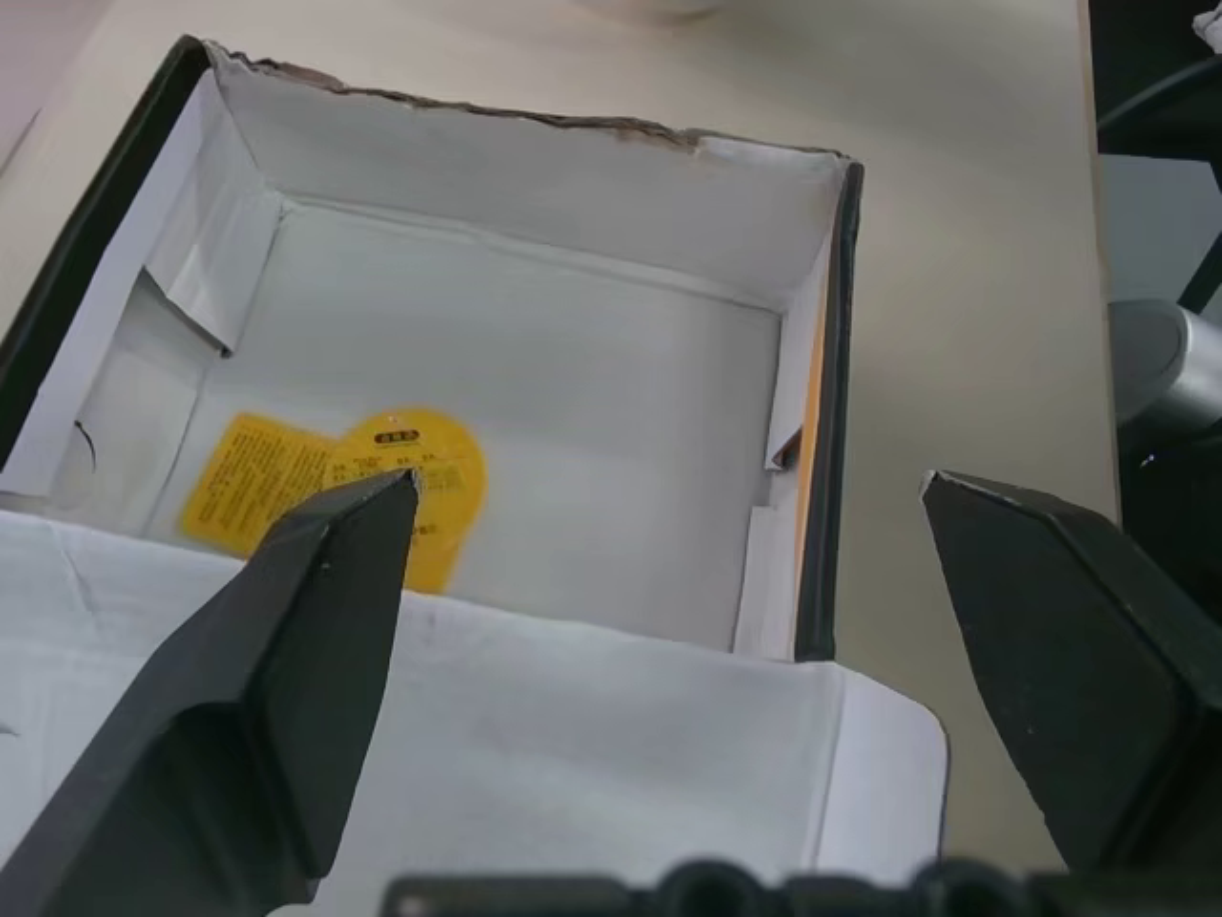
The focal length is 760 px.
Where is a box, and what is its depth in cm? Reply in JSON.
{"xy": [294, 247], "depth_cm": 24.3}
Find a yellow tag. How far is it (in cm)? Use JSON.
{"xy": [413, 438], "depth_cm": 22.1}
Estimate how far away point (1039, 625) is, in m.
0.08
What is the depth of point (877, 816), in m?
0.12
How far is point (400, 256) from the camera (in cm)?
24.4
